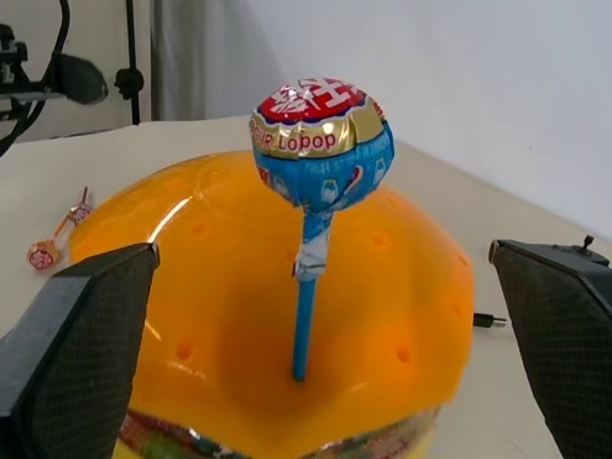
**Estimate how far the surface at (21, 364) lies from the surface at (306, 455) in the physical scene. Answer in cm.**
8.4

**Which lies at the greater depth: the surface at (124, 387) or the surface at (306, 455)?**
surface at (306, 455)

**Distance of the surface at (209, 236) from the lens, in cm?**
14.8

